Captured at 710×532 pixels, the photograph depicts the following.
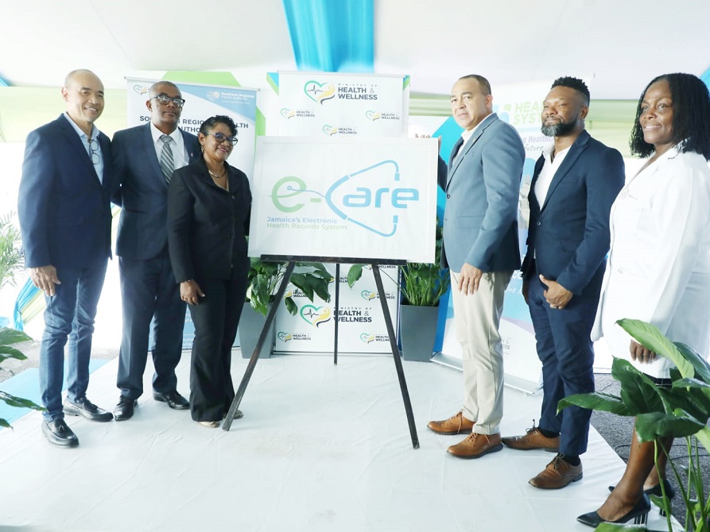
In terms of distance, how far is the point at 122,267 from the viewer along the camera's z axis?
284cm

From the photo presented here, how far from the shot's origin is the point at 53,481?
2.17 m

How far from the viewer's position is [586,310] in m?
2.21

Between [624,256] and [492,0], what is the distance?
2421mm

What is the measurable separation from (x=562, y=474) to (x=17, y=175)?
17.1 ft

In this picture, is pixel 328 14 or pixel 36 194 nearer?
pixel 36 194

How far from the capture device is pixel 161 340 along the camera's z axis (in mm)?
3003

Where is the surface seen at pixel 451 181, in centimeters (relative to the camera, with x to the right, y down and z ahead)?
(46, -40, 251)

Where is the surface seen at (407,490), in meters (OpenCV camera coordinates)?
(0.22, 0.92, 2.19)

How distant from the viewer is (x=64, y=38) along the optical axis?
4048mm

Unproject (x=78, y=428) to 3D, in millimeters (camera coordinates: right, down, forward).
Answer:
(-1387, 815, 2685)

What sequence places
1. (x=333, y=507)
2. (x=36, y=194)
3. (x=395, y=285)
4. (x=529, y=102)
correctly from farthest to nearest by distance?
(x=395, y=285), (x=529, y=102), (x=36, y=194), (x=333, y=507)

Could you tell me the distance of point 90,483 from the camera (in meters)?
2.16

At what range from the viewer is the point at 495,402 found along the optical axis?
249 cm

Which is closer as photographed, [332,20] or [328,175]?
[328,175]

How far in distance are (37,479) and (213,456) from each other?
2.28 feet

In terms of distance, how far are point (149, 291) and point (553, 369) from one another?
208cm

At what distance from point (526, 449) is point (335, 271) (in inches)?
80.2

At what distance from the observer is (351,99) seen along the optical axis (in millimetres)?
3918

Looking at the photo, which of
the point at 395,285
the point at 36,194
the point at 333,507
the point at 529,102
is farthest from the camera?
the point at 395,285

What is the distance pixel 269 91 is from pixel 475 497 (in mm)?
3326

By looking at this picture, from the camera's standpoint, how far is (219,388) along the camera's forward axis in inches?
110

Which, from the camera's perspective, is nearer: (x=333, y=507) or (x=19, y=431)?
(x=333, y=507)
